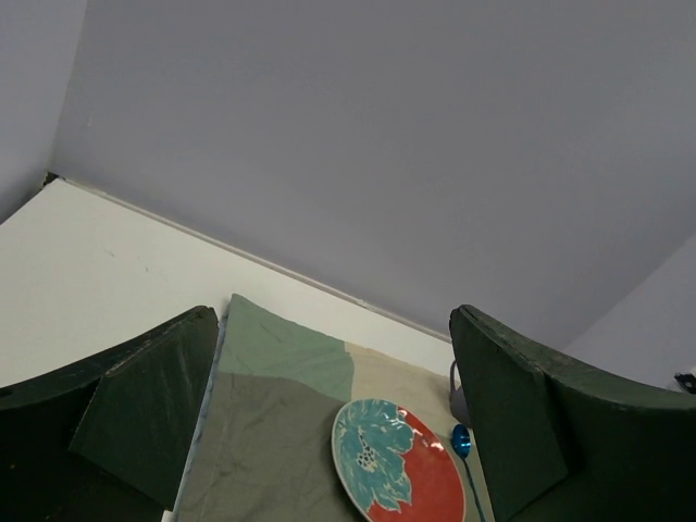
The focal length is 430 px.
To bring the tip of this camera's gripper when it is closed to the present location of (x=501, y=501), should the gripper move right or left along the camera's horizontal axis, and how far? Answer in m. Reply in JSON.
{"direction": "right", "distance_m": 0.043}

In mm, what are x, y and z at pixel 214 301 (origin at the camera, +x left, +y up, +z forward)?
(209, -53, 651)

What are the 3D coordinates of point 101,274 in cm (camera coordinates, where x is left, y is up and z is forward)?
(33.7, -1.0, 57.0)

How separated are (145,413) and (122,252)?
0.601 m

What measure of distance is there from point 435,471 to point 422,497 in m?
0.055

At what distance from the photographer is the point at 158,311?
57.3 cm

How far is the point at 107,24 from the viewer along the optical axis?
58.6 centimetres

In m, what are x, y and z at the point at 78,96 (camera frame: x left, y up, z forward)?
(0.410, 0.257, 0.633)

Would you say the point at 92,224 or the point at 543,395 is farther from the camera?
the point at 92,224

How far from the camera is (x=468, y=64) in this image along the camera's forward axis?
66.4 centimetres

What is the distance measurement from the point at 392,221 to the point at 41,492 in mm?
765

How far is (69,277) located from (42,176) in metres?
0.255

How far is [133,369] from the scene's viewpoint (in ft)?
0.308

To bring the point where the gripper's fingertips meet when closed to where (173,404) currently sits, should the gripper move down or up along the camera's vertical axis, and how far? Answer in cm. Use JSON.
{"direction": "down", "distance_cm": 2.1}

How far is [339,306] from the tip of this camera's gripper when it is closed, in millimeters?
695

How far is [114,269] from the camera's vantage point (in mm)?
589

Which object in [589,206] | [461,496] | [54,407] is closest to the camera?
[54,407]

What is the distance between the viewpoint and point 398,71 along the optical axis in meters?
0.660

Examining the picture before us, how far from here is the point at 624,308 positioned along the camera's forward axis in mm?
982

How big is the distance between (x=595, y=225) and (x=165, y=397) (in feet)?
3.099

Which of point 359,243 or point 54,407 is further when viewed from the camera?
point 359,243

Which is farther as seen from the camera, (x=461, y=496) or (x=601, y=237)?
(x=601, y=237)

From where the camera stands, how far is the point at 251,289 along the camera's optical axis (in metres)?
0.726

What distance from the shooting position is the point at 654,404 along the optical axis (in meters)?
0.061

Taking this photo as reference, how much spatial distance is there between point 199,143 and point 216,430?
453mm

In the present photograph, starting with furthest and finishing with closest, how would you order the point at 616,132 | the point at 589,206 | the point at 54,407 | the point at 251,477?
the point at 589,206 > the point at 616,132 > the point at 251,477 > the point at 54,407

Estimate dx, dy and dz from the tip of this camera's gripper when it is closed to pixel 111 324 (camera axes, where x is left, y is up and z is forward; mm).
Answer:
(288, -54, 368)
